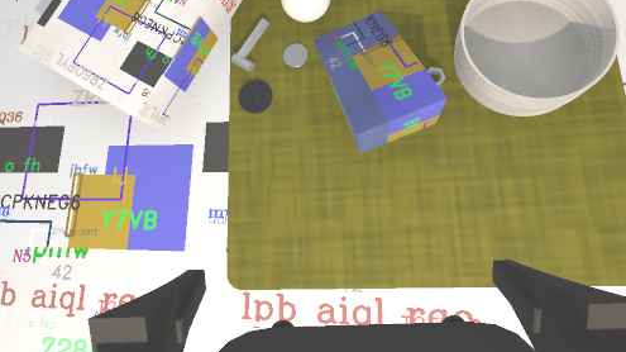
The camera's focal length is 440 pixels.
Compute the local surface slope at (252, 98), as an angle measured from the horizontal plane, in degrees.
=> 0°
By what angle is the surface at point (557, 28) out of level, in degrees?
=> 0°
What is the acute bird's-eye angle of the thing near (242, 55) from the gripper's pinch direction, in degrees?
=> 54°
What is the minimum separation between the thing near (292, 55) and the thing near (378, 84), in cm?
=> 0.7 cm
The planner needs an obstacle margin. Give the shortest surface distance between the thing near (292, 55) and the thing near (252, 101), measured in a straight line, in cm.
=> 2.1 cm
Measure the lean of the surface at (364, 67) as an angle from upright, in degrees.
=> 60°
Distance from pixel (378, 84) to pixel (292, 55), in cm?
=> 8.2 cm
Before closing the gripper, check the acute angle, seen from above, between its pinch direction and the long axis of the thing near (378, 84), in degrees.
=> 71°
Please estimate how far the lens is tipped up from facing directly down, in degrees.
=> 12°
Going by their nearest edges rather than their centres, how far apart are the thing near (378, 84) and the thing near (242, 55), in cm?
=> 3.6 cm
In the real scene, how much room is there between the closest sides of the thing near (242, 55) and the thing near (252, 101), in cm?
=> 0.7 cm
